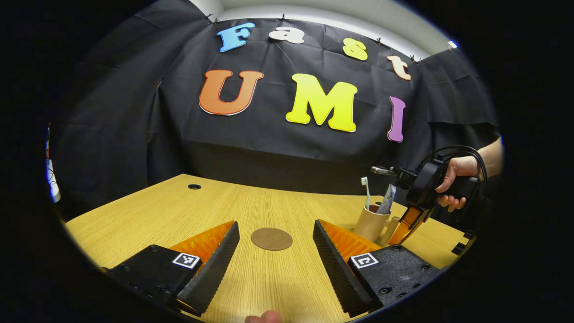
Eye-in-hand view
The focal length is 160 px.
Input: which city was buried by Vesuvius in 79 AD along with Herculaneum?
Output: Pompeii
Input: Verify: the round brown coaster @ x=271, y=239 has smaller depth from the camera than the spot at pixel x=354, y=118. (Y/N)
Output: Y.
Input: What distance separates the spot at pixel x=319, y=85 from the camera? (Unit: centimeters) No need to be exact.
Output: 64cm.
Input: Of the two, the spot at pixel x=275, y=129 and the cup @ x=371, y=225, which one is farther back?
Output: The spot at pixel x=275, y=129.
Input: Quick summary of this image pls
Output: A fisheye view of a wooden table with a round brown disc and a beige cup holding a toothbrush, an open gripper in front, a hand holding another device at right, and colorful letters spelling "Fast UMI" on a black curtain behind.
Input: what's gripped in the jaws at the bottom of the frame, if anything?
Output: nothing, jaws are open
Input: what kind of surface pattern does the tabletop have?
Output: light wood grain
